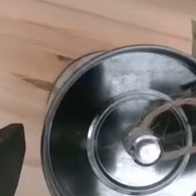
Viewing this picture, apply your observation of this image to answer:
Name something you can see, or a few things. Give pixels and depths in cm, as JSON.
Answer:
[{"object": "silver-grey cylinder holder", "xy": [142, 143], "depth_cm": 11.4}]

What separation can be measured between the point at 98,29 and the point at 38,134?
2.97 inches

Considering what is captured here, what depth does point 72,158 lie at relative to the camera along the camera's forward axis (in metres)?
0.122

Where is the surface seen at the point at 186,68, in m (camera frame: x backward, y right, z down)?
(-0.124, 0.035, -0.012)

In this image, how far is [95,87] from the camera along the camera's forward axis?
12.0cm

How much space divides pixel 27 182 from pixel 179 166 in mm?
112

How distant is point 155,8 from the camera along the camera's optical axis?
0.200 m

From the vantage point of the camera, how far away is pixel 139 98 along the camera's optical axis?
122 mm

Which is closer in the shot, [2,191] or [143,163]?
[2,191]

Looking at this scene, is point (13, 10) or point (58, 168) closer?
point (58, 168)

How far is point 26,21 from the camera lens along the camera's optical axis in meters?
0.193

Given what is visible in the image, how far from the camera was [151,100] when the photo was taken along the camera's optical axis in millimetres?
122

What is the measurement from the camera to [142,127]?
11.8cm

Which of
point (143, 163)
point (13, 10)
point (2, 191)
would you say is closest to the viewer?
point (2, 191)

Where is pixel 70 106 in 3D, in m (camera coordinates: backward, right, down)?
(-0.120, -0.010, 0.003)

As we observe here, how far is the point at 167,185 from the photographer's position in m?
0.128

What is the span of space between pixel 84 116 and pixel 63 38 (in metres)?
0.089
